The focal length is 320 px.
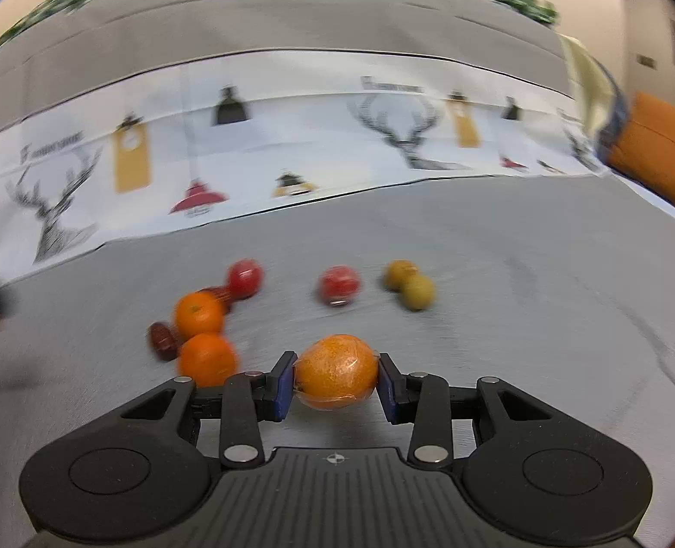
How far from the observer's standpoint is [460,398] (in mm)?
88

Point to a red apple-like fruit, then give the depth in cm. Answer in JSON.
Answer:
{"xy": [245, 278], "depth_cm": 24.8}

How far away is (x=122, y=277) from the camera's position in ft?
0.93

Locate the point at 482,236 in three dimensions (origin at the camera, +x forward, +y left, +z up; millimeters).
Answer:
(337, -163, 43)

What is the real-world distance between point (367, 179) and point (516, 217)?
22.6 centimetres

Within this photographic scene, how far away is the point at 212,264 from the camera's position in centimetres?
29.9

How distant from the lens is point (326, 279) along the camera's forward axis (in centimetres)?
24.4

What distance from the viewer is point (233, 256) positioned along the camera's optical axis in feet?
1.02

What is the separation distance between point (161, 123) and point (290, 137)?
0.21 metres

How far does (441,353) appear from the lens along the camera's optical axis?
0.20 metres

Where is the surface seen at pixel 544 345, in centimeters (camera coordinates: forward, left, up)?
(19.8, -15.3, -5.1)

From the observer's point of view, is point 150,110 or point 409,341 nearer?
point 409,341

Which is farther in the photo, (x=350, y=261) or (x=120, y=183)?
(x=120, y=183)

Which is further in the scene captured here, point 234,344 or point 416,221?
point 416,221

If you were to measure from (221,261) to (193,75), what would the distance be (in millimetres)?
343

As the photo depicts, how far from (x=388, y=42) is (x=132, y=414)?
656mm

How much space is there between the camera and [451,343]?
208 millimetres

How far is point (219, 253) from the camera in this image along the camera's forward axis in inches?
12.42
